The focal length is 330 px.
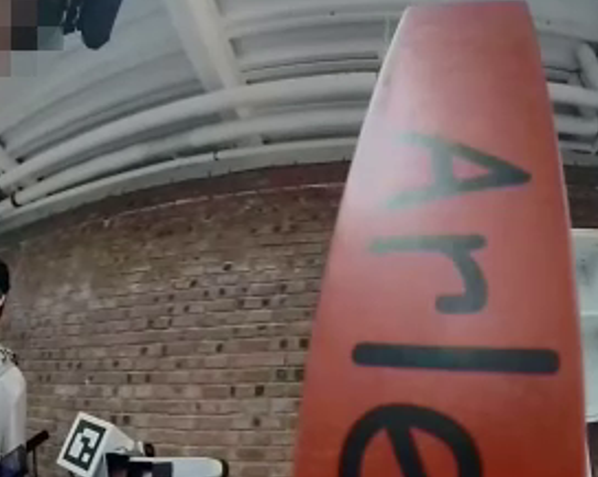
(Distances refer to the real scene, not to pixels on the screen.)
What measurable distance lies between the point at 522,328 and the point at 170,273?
1.77 metres

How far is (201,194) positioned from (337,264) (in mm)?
1924

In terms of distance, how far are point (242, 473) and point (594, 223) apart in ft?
6.19

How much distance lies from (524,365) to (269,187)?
1764 millimetres

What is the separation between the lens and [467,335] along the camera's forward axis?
0.175 ft

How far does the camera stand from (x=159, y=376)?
1436mm

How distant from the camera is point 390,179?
0.262ft

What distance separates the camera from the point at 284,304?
1406mm

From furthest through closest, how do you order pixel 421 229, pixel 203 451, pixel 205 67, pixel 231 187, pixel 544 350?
pixel 231 187
pixel 205 67
pixel 203 451
pixel 421 229
pixel 544 350

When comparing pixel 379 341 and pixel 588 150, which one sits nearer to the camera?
pixel 379 341

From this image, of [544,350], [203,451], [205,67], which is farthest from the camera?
[205,67]

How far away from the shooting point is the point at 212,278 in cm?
159.7

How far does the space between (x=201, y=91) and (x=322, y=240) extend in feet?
3.60

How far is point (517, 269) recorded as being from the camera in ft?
0.18

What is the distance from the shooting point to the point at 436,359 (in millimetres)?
54

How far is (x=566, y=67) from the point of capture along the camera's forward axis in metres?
1.31

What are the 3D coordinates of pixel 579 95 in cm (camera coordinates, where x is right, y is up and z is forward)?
(103.5, 67.5, 103.2)

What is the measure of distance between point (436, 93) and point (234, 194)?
5.863 feet

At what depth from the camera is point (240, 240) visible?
5.427 feet

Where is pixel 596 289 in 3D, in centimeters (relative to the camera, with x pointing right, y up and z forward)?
(108.0, -13.6, 89.3)

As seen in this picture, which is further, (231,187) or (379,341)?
(231,187)

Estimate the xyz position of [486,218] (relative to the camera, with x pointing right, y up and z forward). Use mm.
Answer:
(39, 6, 64)
